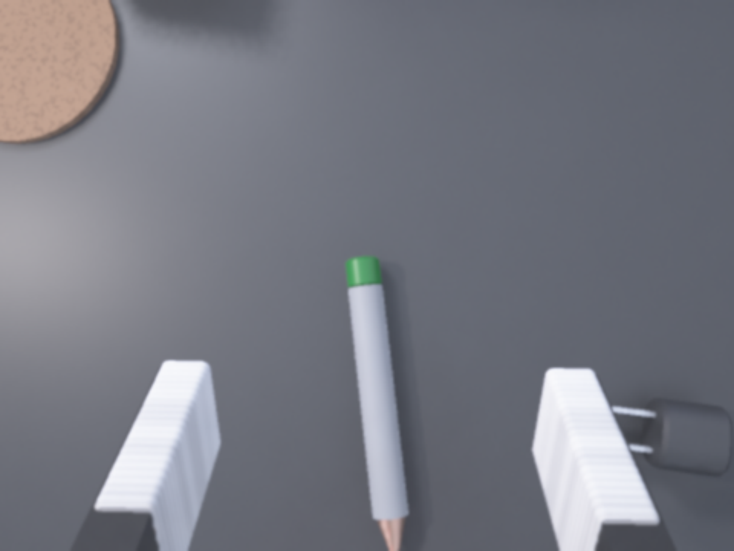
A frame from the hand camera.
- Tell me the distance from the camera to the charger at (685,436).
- 0.226 m
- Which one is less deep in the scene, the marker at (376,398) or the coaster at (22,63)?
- the marker
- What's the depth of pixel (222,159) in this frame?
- 0.283 m
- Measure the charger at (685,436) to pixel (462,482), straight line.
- 0.083 m
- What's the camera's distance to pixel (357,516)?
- 0.260 m
